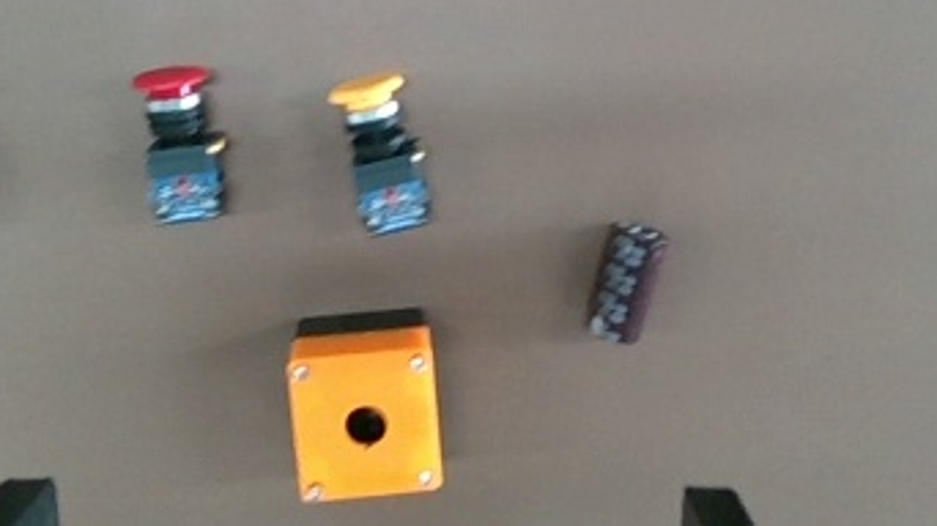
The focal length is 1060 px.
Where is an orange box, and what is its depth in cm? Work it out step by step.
Pixel: (363, 376)
Endpoints: (356, 316), (372, 493)
Size in pixels = √((372 − 356)² + (493 − 316)²) = 178 px
True size ≈ 9.3 cm
Depth = focal length × true size ÷ size in pixels = 1060 × 9.3 ÷ 178 = 55.4 cm
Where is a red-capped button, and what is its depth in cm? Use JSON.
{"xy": [179, 80], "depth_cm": 53.8}
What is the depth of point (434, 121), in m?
0.57
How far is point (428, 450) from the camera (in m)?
0.54
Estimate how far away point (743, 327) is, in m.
0.61
